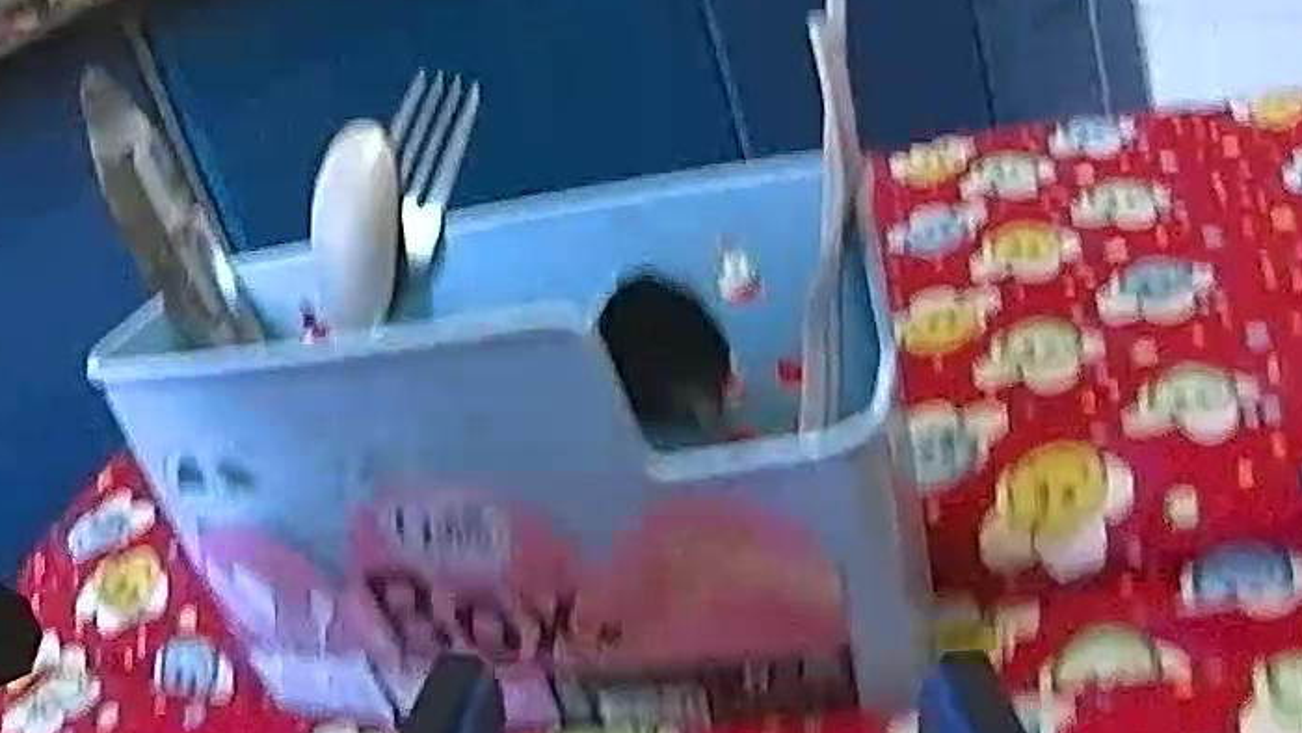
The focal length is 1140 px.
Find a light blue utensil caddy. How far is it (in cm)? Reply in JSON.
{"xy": [406, 492], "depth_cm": 23.8}
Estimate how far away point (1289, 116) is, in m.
0.449
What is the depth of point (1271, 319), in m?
0.322
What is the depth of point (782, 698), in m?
0.252
